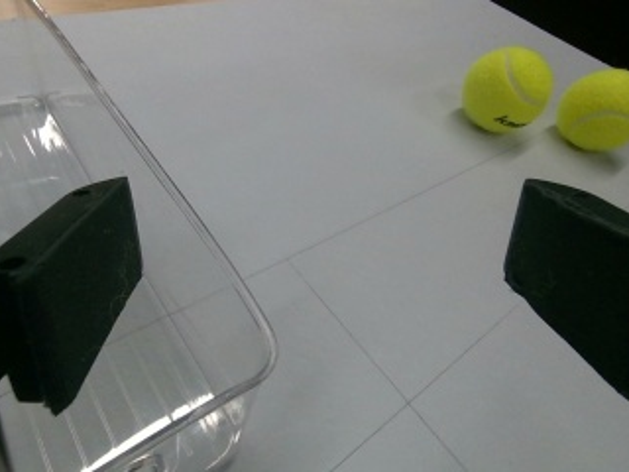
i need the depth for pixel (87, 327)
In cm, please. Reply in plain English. From the look of it, pixel (87, 327) is 7.5 centimetres from the camera.
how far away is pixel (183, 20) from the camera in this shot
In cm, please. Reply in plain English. From the lens, pixel (183, 20) is about 38.2 centimetres away.
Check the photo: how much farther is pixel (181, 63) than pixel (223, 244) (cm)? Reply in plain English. Relative to pixel (223, 244), pixel (181, 63) is further back by 10.9 centimetres.
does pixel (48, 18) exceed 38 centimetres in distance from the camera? nope
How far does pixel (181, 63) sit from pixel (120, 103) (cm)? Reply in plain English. Pixel (120, 103) and pixel (181, 63) sit about 7.3 centimetres from each other.
